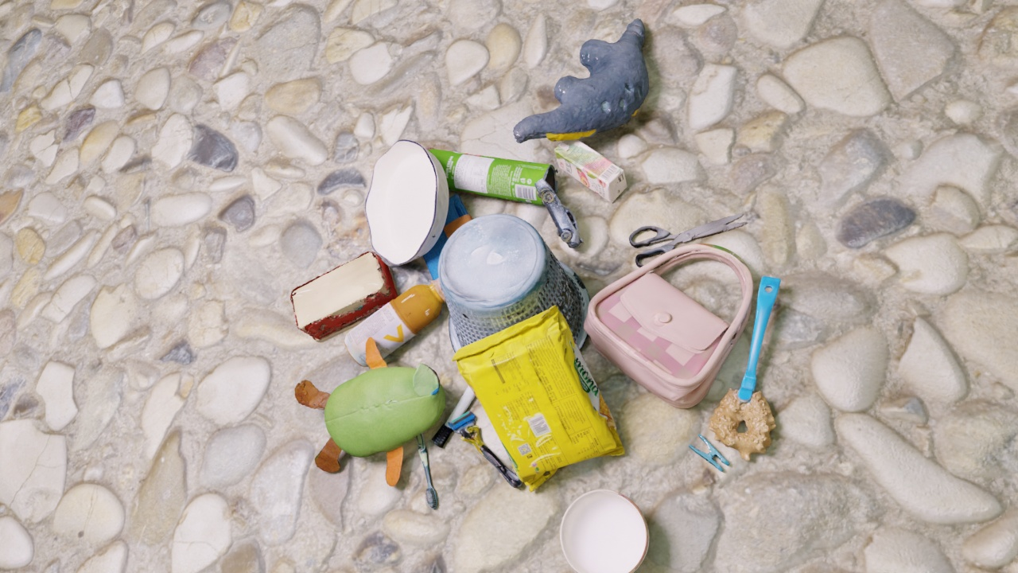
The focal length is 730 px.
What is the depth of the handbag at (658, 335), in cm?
103.6
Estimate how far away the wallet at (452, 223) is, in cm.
122.5
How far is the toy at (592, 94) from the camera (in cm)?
120.4
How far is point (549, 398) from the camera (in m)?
0.939
